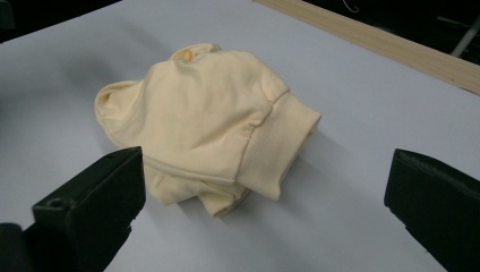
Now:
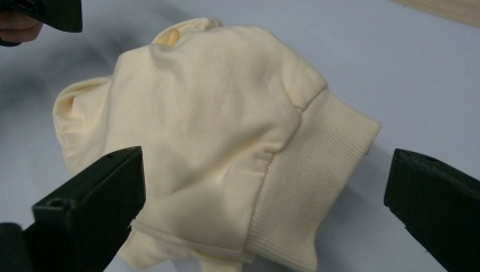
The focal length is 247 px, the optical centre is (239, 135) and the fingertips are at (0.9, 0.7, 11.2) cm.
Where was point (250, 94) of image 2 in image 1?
[241, 92]
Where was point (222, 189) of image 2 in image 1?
[223, 146]
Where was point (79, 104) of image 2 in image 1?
[114, 99]
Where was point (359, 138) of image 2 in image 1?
[307, 121]
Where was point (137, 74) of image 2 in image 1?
[166, 77]
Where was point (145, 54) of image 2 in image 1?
[171, 65]
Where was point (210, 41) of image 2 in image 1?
[217, 58]
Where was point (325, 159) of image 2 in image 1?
[286, 132]
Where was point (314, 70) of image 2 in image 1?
[281, 80]
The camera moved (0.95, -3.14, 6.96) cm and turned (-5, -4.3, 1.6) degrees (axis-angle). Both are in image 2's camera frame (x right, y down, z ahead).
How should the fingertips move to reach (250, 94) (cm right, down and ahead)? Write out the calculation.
Match in image 1: (241, 92)
Lens distortion: small
Corrected for the turn = (241, 92) rotated by (5, 4.3, -1.6) degrees = (258, 69)
Shift in y = 69 - 94 = -25 px
Pixels from centre = 69 - 135 = -66 px
Depth = (focal length * move down - pixels from centre * move ahead) / shift = (247 * (-3.14) - (-66) * 6.96) / (-25) = (-775.58 - (-459.36)) / (-25) = -316.22 / (-25) = 12.6 cm
Right of the camera = (x - centre x) * depth / focal length = (250 - 239) * 12.6 / 247 = 0.6 cm
Down from the camera = (y - centre y) * depth / focal length = (94 - 135) * 12.6 / 247 = -2.1 cm
Offset = (right, down, depth) - fingertips = (0.6, -2.1, 12.6) - (0.9, 0.7, 11.2) = (-0.3, -2.8, 1.4) cm
Between the fingers? no
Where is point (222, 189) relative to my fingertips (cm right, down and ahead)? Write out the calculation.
Match in image 1: (223, 146)
Lens distortion: small
Corrected for the turn = (223, 146) rotated by (5, 4.3, -1.6) degrees = (242, 125)
Shift in y = 125 - 189 = -64 px
Pixels from centre = 125 - 135 = -10 px
Depth = (focal length * move down - pixels from centre * move ahead) / shift = (247 * (-3.14) - (-10) * 6.96) / (-64) = (-775.58 - (-69.6)) / (-64) = -705.98 / (-64) = 11.0 cm
Right of the camera = (x - centre x) * depth / focal length = (222 - 239) * 11.0 / 247 = -0.8 cm
Down from the camera = (y - centre y) * depth / focal length = (189 - 135) * 11.0 / 247 = 2.4 cm
Offset = (right, down, depth) - fingertips = (-0.8, 2.4, 11.0) - (0.9, 0.7, 11.2) = (-1.7, 1.7, -0.2) cm
Between the fingers? maybe
